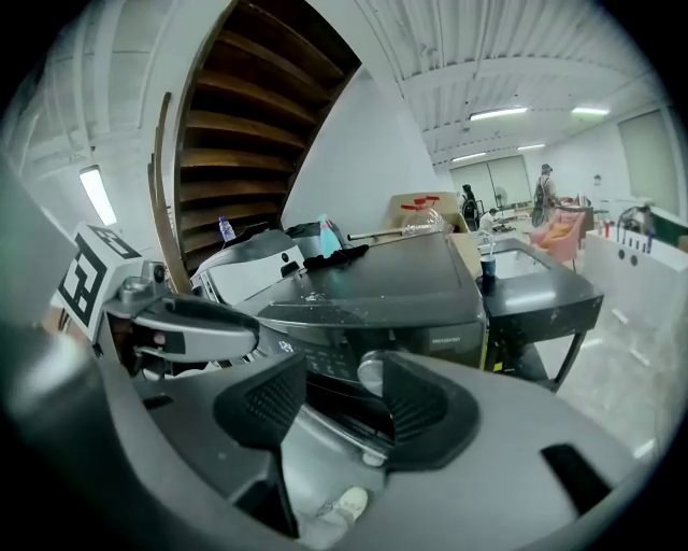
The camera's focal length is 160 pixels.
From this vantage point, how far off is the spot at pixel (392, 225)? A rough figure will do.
1.2 metres
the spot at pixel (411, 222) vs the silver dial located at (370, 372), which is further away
the spot at pixel (411, 222)
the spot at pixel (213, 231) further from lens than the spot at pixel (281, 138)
yes
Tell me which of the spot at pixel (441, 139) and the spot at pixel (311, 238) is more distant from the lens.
the spot at pixel (441, 139)
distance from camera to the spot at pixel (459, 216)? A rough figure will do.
1.0 metres
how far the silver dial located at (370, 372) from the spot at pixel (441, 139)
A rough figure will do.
5.2 metres
